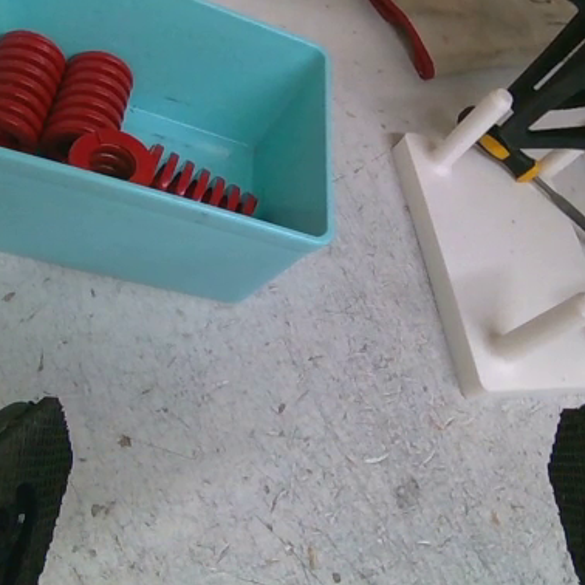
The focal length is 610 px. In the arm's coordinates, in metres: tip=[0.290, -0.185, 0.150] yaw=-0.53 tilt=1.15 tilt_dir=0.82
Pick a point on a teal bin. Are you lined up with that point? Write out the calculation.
Teal bin: at (229, 92)
Where the gripper would land if lowered vertically: (131, 566)
Offset right in the image ≈ 0.003 m
Offset up in the image ≈ 0.194 m
Image right, in the arm's axes = (cos(yaw), sin(yaw)) = (cos(-0.53), sin(-0.53)) = (0.863, -0.506)
Image up, in the arm's axes = (-sin(yaw), cos(yaw)) = (0.506, 0.863)
Move = offset right × image right + offset up × image up = 0.003 × (0.863, -0.506) + 0.194 × (0.506, 0.863) = (0.101, 0.166) m
New position = tip + move = (0.290, -0.185) + (0.101, 0.166) = (0.391, -0.019) m
Distance to move = √(0.101² + 0.166²) = 0.194 m
Lined up (within 0.02 m)? 0.194 ≥ 0.02, so no
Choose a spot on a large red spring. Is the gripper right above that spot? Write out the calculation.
Large red spring: at (5, 112)
Where the gripper would land if lowered vertically: (131, 566)
Offset right in the image ≈ -0.081 m
Offset up in the image ≈ 0.143 m
Image right, in the arm's axes = (cos(yaw), sin(yaw)) = (cos(-0.53), sin(-0.53)) = (0.863, -0.506)
Image up, in the arm's axes = (-sin(yaw), cos(yaw)) = (0.506, 0.863)
Move = offset right × image right + offset up × image up = -0.081 × (0.863, -0.506) + 0.143 × (0.506, 0.863) = (0.002, 0.164) m
New position = tip + move = (0.290, -0.185) + (0.002, 0.164) = (0.292, -0.021) m
Distance to move = √(0.002² + 0.164²) = 0.164 m
Lined up (within 0.02 m)? 0.164 ≥ 0.02, so no
